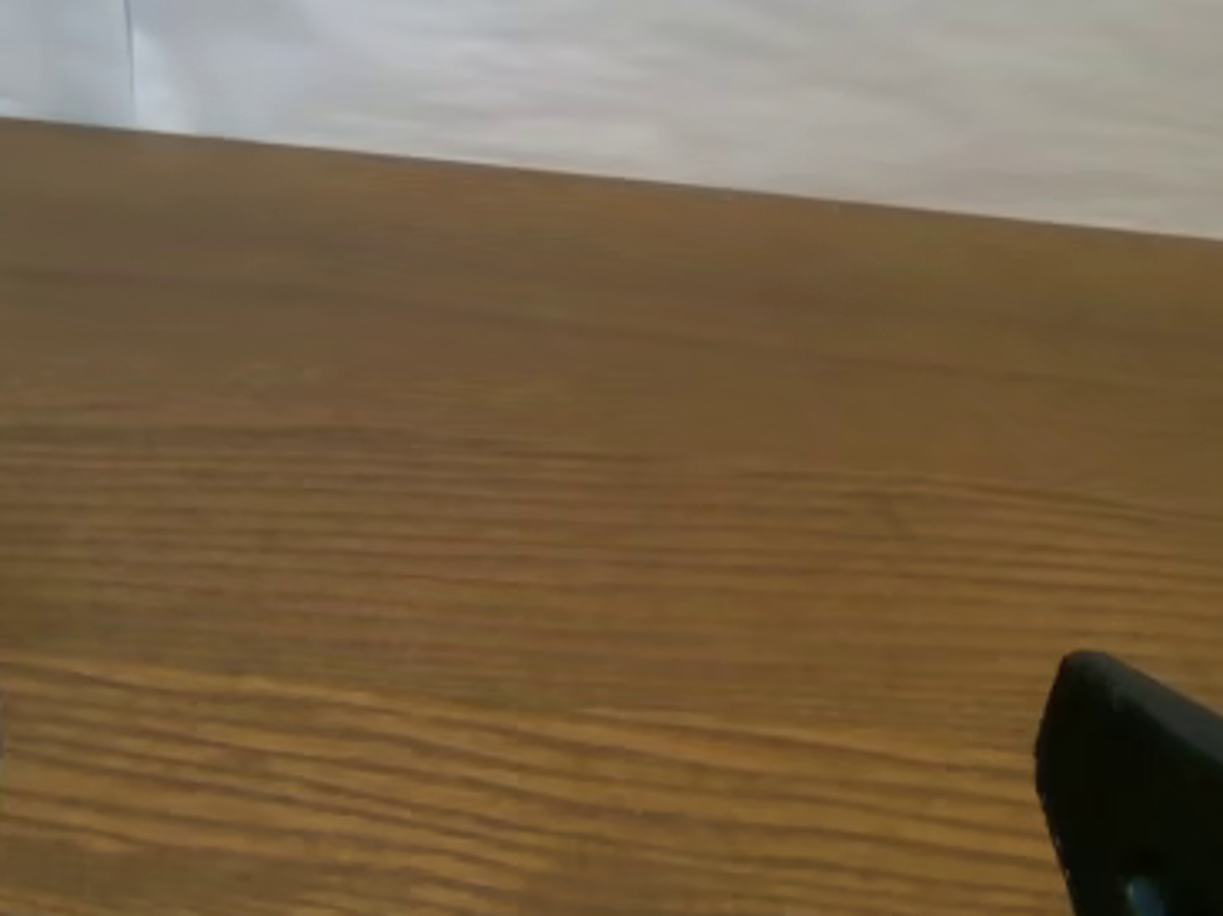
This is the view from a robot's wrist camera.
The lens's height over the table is 0.251 m.
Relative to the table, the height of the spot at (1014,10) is 0.119 m.
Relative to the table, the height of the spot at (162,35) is 0.058 m.
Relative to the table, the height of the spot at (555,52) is 0.070 m.
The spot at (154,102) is 0.017 m above the table.
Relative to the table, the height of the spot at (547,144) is 0.016 m.
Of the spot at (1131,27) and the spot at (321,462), the spot at (321,462) is lower.
